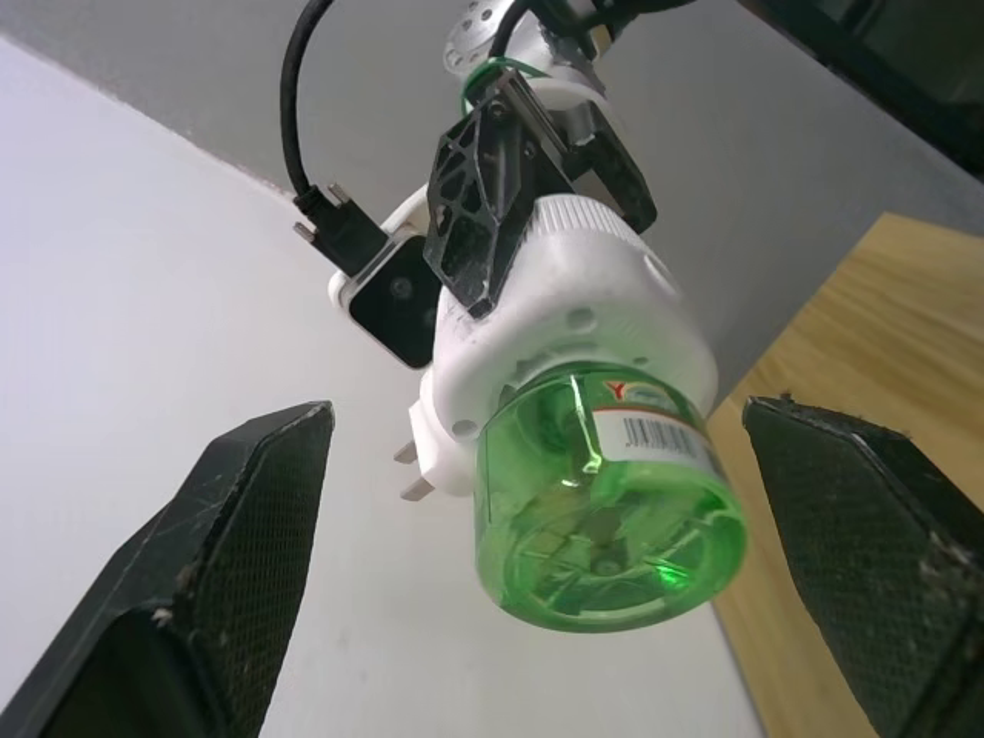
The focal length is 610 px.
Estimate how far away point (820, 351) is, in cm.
47.4
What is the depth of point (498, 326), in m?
0.114
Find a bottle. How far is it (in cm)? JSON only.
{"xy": [614, 500], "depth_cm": 9.3}
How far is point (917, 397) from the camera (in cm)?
36.9
